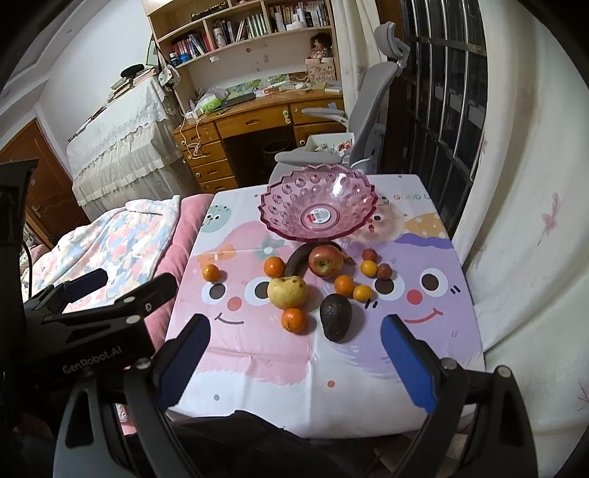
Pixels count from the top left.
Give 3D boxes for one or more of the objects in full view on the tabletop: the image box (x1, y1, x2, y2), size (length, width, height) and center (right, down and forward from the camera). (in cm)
dark green avocado: [320, 293, 352, 342]; [7.3, 5.1, 5.1]; [7.2, 13.9, 36.6] cm
yellow pear: [267, 276, 307, 310]; [6.8, 5.0, 6.2]; [-1.1, 10.7, 40.6] cm
red apple: [308, 245, 344, 278]; [6.3, 4.9, 6.0]; [6.2, 5.3, 43.6] cm
pink glass bowl: [258, 165, 377, 242]; [27.4, 22.5, 5.9]; [5.7, -9.1, 56.0] cm

